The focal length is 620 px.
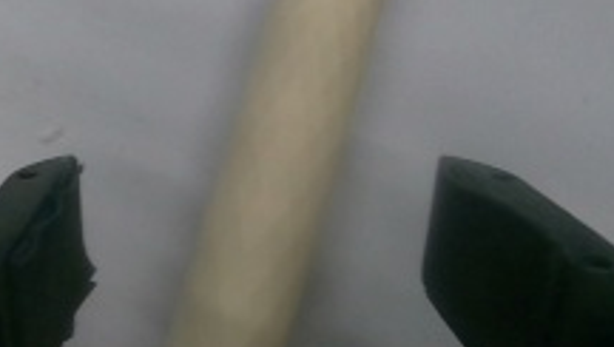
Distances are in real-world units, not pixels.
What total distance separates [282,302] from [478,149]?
0.060m

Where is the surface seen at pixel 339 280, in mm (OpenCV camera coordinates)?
(6, 22, 130)

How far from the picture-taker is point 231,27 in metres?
0.143

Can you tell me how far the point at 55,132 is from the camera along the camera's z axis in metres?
0.127

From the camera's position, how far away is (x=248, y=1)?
146 mm

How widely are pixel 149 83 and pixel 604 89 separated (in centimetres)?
10.6

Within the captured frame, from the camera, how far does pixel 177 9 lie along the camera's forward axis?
14.2cm

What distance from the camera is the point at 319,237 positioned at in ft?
0.432

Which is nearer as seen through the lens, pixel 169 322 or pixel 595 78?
pixel 169 322

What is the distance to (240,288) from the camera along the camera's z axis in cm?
11.1

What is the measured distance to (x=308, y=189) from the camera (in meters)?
0.119

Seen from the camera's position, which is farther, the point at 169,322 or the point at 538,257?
the point at 169,322

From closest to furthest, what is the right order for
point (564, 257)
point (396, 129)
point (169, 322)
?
point (564, 257) → point (169, 322) → point (396, 129)

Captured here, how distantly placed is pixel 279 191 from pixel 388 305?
0.035 m

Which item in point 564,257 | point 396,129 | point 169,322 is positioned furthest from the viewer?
point 396,129

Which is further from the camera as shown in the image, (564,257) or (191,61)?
(191,61)

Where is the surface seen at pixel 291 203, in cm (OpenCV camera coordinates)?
(-0.3, 0.6, 11.7)

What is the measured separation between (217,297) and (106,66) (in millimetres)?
59

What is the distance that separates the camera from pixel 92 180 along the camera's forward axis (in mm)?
125

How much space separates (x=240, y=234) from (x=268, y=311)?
0.58 inches

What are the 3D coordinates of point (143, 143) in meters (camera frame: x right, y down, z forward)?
(-0.035, -0.006, 0.130)

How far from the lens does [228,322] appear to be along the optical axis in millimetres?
109
